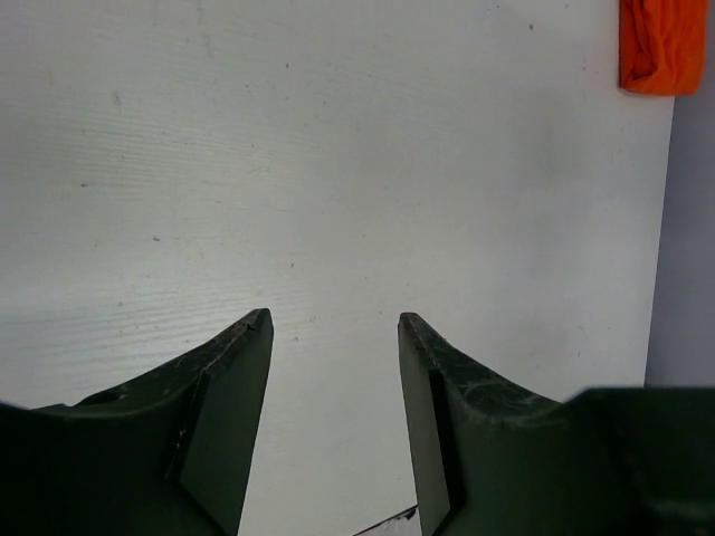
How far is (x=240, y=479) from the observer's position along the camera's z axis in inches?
4.40

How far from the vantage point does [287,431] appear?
335 mm

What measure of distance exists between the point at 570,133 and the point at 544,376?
295 millimetres

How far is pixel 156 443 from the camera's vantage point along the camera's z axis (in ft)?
0.212

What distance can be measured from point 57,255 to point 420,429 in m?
0.226

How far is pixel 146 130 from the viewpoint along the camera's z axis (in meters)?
0.254

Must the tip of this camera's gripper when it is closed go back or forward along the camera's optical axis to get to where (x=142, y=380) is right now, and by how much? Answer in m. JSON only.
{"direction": "back", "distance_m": 0.062}

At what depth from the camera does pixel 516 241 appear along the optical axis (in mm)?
475

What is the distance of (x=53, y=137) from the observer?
22.9cm

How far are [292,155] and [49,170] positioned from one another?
0.146 meters

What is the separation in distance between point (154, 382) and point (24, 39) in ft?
0.751

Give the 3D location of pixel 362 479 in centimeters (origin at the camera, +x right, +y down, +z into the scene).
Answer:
(1.2, 18.4, 38.6)

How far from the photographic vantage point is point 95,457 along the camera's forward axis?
5.2 centimetres

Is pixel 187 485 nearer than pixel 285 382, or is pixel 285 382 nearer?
pixel 187 485

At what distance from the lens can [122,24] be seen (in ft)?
0.791

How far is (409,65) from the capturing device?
360 millimetres

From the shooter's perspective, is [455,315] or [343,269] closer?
[343,269]

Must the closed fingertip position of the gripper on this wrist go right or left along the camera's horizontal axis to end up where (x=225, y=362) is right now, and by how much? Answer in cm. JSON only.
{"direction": "left", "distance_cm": 2.2}

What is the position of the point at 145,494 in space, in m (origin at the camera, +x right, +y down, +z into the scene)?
(-0.030, 0.033, 0.065)

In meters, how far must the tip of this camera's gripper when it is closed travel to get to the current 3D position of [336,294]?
0.197

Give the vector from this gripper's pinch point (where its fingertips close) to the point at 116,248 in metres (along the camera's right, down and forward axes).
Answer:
(-0.129, -0.031, 0.103)

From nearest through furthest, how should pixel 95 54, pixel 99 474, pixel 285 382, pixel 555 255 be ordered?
1. pixel 99 474
2. pixel 95 54
3. pixel 285 382
4. pixel 555 255

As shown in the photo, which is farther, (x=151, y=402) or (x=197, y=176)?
(x=197, y=176)

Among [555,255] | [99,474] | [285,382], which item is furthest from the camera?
[555,255]

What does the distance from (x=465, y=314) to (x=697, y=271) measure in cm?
52.4

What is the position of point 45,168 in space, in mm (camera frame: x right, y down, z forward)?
(-160, -55, 229)

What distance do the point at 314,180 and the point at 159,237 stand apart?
11.6 cm
